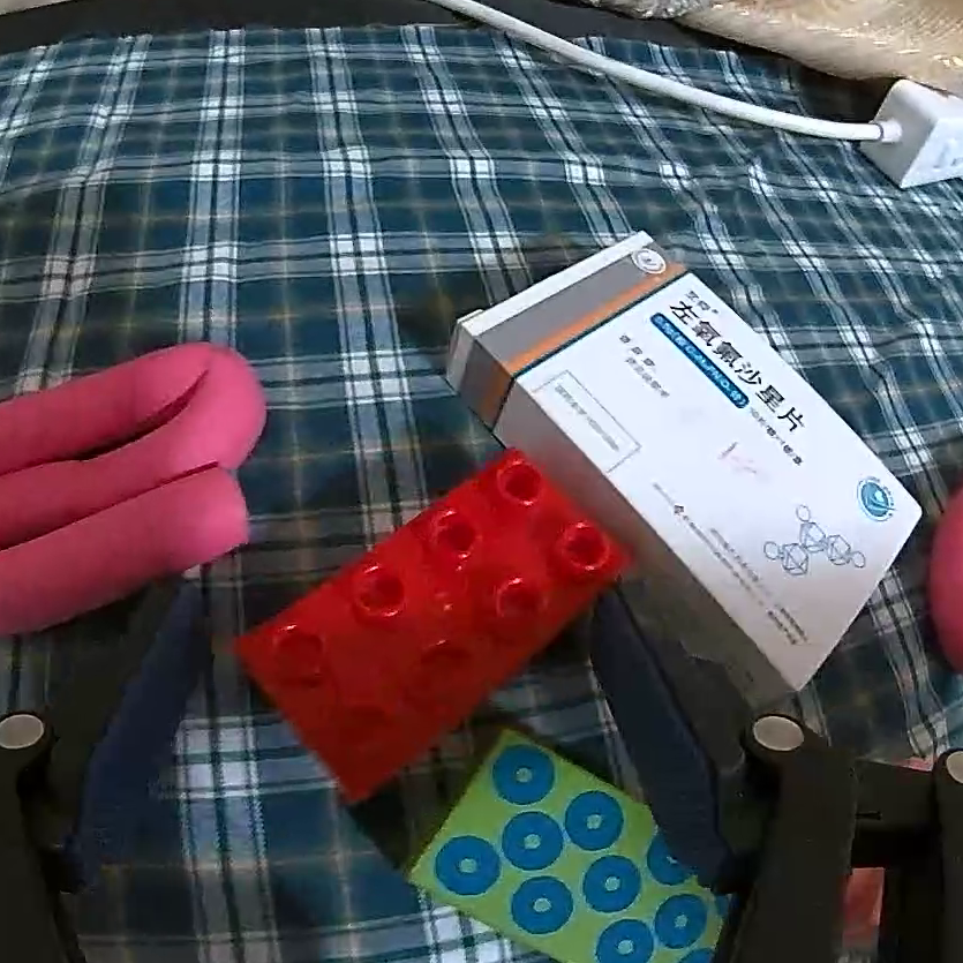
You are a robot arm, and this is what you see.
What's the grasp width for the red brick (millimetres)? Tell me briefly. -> Close to 30 mm.
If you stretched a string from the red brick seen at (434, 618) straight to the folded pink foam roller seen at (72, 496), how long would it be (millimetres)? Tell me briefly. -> roughly 66 mm
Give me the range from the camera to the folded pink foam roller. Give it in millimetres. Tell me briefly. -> Around 117 mm.
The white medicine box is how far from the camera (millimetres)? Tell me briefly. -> It's 133 mm away.
